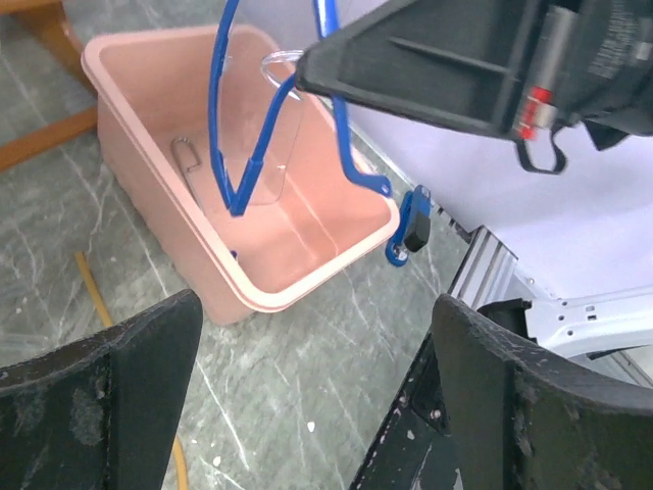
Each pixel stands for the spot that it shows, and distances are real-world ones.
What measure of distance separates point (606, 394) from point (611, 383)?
1.1 cm

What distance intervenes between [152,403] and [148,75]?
414mm

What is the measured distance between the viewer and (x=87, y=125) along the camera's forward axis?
482 mm

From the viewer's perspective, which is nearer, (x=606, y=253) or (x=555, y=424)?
(x=555, y=424)

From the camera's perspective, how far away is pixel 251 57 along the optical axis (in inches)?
20.02

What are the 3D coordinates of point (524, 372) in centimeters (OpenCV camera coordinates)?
(3.7, 2.4, 8.1)

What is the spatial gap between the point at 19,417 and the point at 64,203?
456 mm

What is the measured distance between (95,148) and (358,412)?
42.7cm

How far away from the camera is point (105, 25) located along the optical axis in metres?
0.582

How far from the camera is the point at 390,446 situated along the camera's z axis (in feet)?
1.682

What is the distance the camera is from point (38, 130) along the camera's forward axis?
0.452 meters

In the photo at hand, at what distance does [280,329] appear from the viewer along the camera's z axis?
51.2cm

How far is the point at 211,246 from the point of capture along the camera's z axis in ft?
1.163

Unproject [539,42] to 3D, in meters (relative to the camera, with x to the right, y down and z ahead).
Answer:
(0.081, -0.077, 0.165)

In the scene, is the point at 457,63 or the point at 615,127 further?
the point at 615,127

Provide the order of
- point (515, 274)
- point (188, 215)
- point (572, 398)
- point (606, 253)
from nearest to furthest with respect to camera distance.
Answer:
point (572, 398), point (188, 215), point (606, 253), point (515, 274)

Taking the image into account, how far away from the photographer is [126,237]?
47.1cm

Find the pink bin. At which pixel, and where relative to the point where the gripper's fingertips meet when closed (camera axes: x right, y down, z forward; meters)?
(162, 194), offset (-0.141, -0.063, 0.242)
